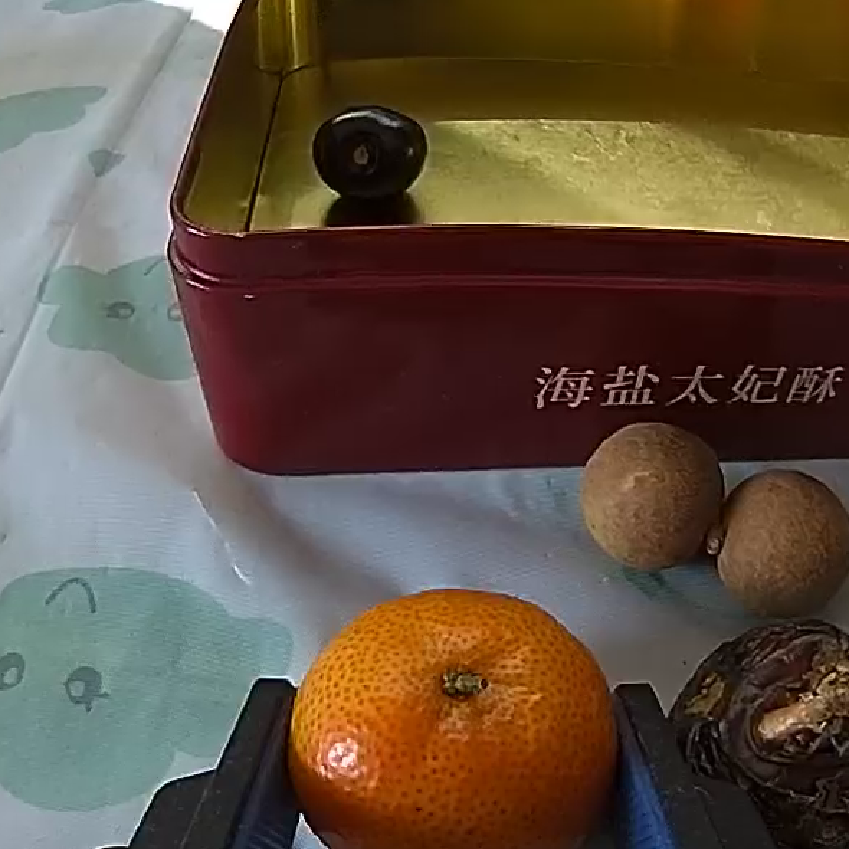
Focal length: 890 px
**Is the dark cherry too wide for the robot's fingers, which open to 12 mm? Write 1 for yes and 0 for no.**
1

**Tell me whether the dark cherry needs to go down or up in the image to reach the mandarin.**
down

**Which side of the image would the red toffee tin seen at x=710, y=377 move toward on its way to the dark cherry, the left or the right?**
left

**Getting the red toffee tin seen at x=710, y=377 to the mandarin means moving it which way on screen, right or left?**
left

**With respect to the picture, does the dark cherry head down or up to reach the red toffee tin seen at x=710, y=377?**
down

